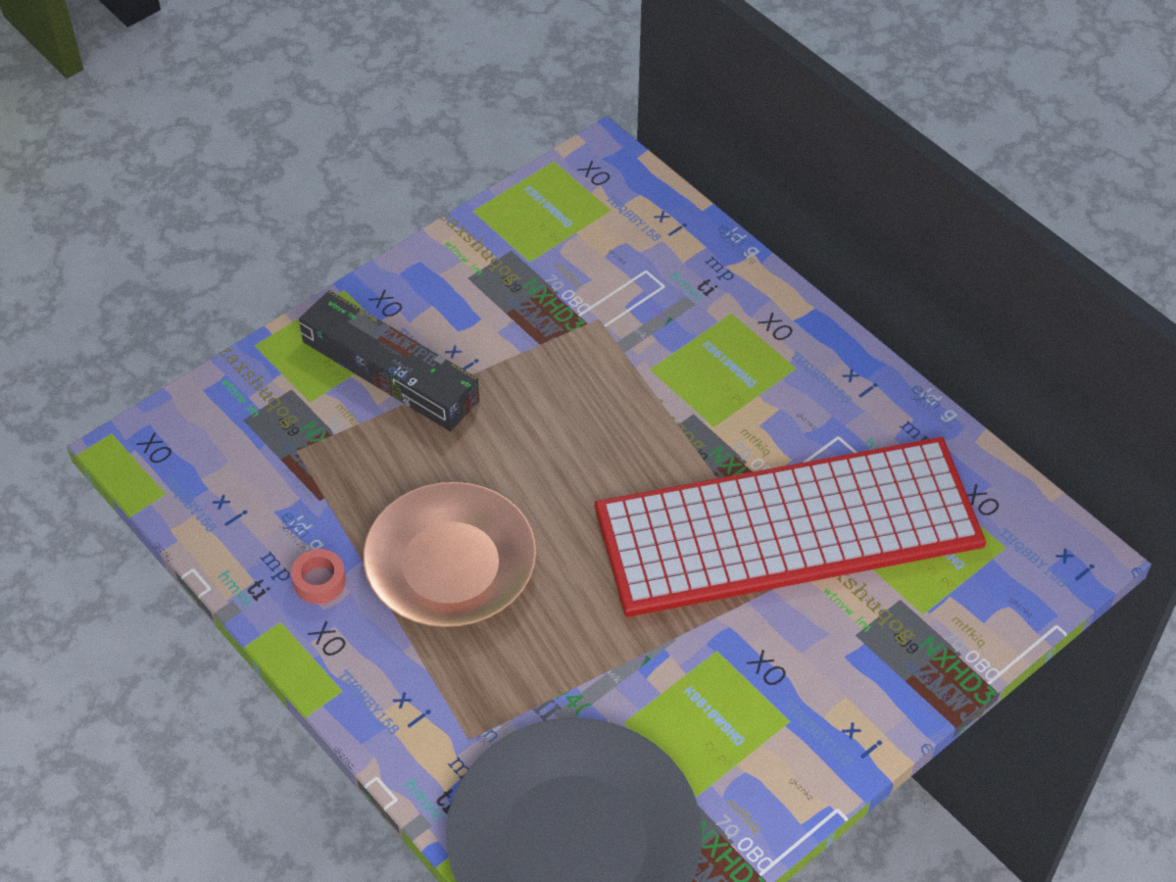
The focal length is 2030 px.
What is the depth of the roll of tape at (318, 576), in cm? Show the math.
True span ≈ 5.4 cm
Edge pixels: (313, 550), (324, 603)
Span in pixels = √((324 - 313)² + (603 - 550)²) = 54 px
Distance from the camera = focal length × true span / span in pixels = 2030 × 5.4 / 54 = 203.0 cm
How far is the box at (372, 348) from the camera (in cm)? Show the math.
True span ≈ 20.4 cm
Edge pixels: (307, 309), (471, 409)
Span in pixels = √((471 - 307)² + (409 - 309)²) = 192 px
Distance from the camera = focal length × true span / span in pixels = 2030 × 20.4 / 192 = 215.7 cm
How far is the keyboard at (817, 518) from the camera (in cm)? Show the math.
True span ≈ 35.6 cm
Edge pixels: (610, 559), (965, 490)
Span in pixels = √((965 - 610)² + (559 - 490)²) = 362 px
Distance from the camera = focal length × true span / span in pixels = 2030 × 35.6 / 362 = 199.6 cm
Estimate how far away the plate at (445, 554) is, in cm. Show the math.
True span ≈ 16.4 cm
Edge pixels: (364, 554), (535, 554)
Span in pixels = 535 - 364 = 171 px
Distance from the camera = focal length × true span / span in pixels = 2030 × 16.4 / 171 = 194.7 cm
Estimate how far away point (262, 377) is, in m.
2.09
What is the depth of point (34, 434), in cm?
310.4
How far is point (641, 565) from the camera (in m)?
1.93
